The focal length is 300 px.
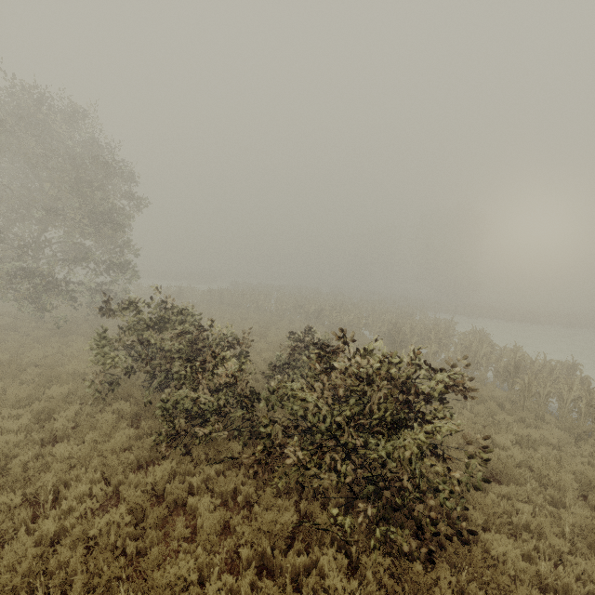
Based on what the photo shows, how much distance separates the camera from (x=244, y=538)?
4828 millimetres

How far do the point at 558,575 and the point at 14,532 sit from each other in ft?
29.1

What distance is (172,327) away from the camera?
29.9ft

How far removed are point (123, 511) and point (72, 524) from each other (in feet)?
2.81

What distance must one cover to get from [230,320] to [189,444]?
50.4 ft

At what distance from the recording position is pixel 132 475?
6090 millimetres

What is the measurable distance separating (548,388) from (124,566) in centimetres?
1433

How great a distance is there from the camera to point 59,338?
45.8 ft

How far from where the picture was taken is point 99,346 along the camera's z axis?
28.0 feet

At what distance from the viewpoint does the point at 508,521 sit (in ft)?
19.1

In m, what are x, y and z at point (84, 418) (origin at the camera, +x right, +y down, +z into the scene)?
(-5.80, 3.30, 8.09)

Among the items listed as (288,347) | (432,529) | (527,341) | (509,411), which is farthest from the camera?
(527,341)

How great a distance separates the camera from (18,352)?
1237 cm

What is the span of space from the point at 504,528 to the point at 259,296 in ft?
84.4

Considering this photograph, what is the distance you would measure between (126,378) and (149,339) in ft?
11.5

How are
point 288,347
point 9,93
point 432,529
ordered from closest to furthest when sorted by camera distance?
point 432,529
point 288,347
point 9,93

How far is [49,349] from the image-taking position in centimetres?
1284

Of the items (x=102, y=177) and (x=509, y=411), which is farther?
(x=102, y=177)

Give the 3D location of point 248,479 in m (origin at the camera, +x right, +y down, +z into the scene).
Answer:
(-1.11, 4.15, 6.79)

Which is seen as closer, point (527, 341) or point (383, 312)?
point (383, 312)

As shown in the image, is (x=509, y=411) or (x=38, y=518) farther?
(x=509, y=411)
